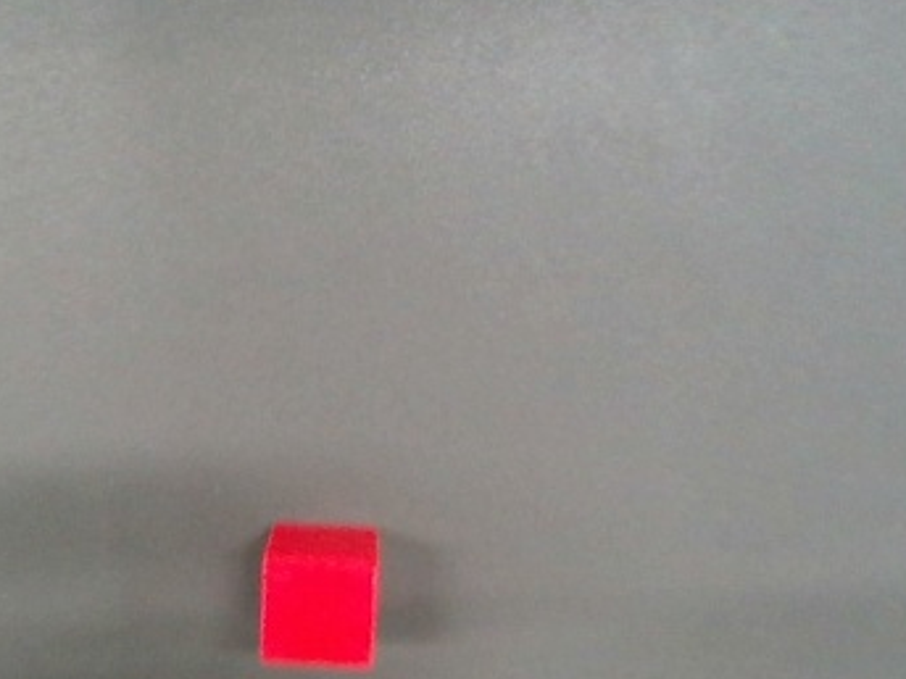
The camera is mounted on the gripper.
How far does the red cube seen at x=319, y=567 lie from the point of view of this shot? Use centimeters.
About 30.5 centimeters from the camera.

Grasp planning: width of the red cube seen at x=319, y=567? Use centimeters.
3.4 centimeters wide.

